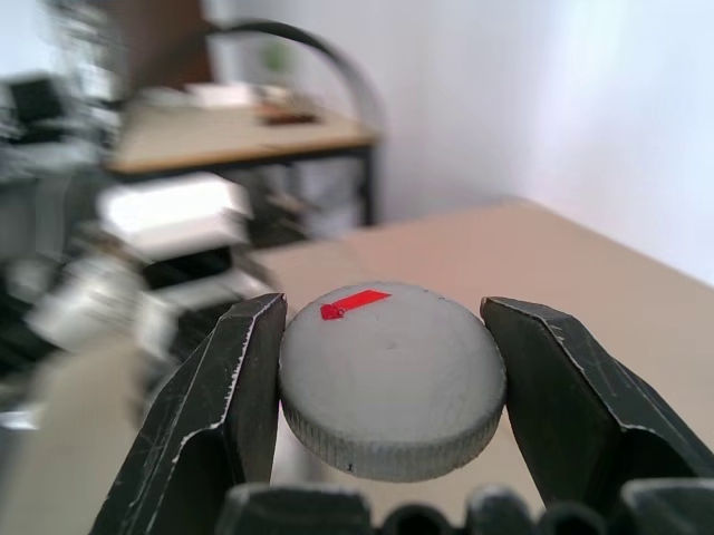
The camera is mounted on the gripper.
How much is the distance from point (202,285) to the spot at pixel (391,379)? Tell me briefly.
Roughly 14.4 cm.
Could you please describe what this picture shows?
A dark gripper holds a round, grey, cap-like object with a red mark on top, in front of a blurry room with tan surfaces, assorted items and white walls.
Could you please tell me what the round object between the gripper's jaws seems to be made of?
It seems to be made of plastic.
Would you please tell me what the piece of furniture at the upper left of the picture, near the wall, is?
It looks like a table or desk with a light wooden top and dark legs.
